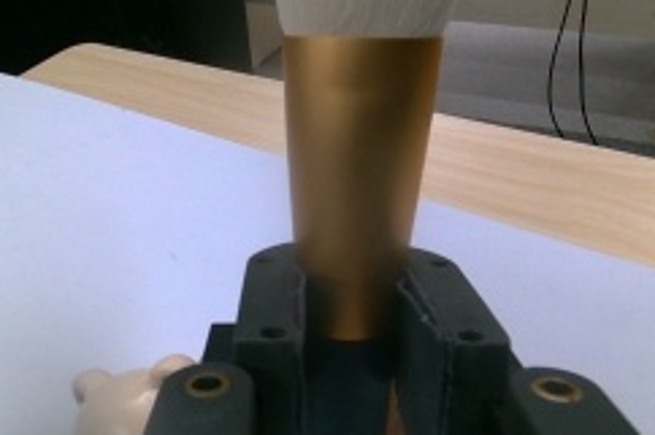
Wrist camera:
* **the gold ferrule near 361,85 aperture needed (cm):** 1.8
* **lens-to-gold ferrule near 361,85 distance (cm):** 7.4
